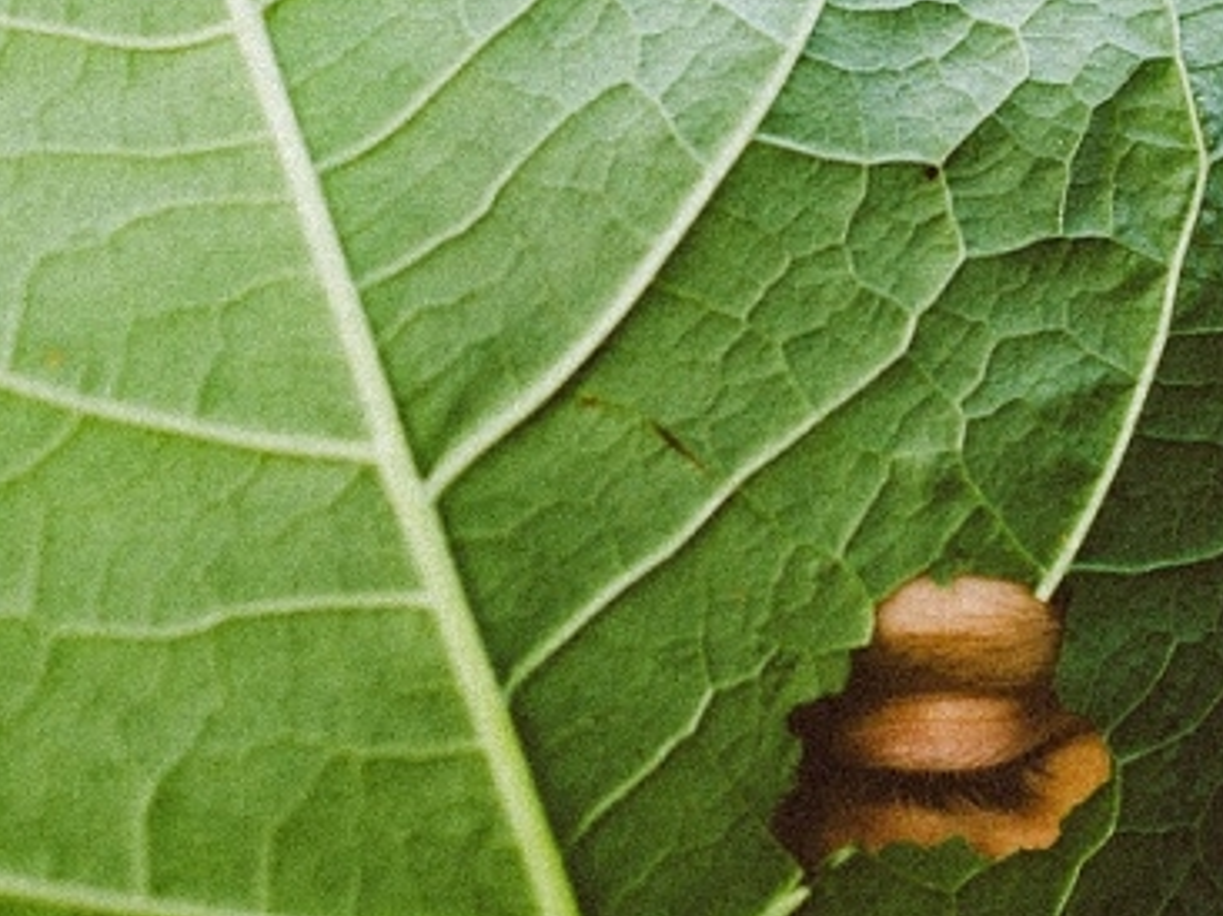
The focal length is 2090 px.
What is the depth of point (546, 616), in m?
0.077
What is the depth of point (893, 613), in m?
0.078
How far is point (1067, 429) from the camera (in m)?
0.078
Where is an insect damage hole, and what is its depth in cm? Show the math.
Pixel: (943, 730)
Edges: (780, 840), (1064, 633)
Span in the image = sqrt((1064 - 780)^2 + (840 - 633)^2) = 351 px
Actual span: about 1.3 cm
Distance = focal length * actual span / span in the image = 2090 * 1.3 / 351 = 7.7 cm
